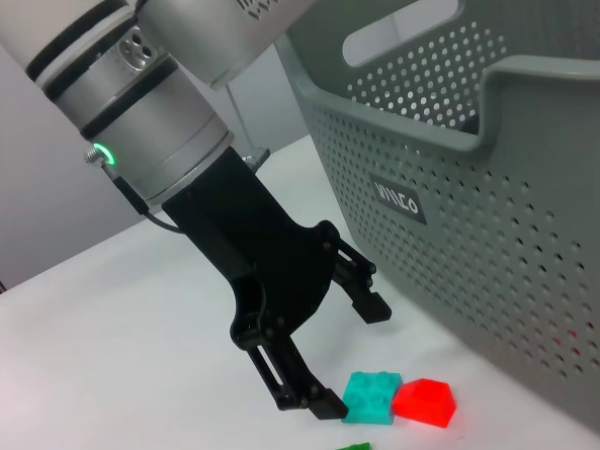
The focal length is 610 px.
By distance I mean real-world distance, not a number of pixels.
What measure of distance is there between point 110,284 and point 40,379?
126 millimetres

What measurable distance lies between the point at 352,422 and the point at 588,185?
0.207 metres

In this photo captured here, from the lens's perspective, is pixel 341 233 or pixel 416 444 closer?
pixel 416 444

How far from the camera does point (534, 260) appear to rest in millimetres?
256

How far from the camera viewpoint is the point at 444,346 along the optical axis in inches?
14.99

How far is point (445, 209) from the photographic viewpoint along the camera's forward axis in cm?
29.8

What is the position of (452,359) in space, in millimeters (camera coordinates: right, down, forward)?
(92, 81, 370)

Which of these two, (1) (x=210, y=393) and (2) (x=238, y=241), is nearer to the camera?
(2) (x=238, y=241)

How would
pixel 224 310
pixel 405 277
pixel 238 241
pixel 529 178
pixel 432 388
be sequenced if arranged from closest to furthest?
pixel 529 178, pixel 238 241, pixel 432 388, pixel 405 277, pixel 224 310

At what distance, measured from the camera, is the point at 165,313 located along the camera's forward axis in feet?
1.749

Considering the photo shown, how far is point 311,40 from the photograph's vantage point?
0.462 metres

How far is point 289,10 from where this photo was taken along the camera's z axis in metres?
0.283

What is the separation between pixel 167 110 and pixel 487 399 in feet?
0.744

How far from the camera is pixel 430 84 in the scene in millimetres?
518

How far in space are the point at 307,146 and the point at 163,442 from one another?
1.400 ft

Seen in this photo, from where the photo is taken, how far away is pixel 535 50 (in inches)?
20.45

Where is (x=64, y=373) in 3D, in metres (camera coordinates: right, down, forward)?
(-0.195, 0.123, 0.510)

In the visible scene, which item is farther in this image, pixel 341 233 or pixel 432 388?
pixel 341 233

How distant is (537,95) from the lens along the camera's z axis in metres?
0.201

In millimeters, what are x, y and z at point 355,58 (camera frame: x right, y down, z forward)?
(74, -224, 823)

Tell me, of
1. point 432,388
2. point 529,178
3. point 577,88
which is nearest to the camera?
point 577,88

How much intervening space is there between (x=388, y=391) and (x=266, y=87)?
556 millimetres

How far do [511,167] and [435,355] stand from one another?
0.570ft
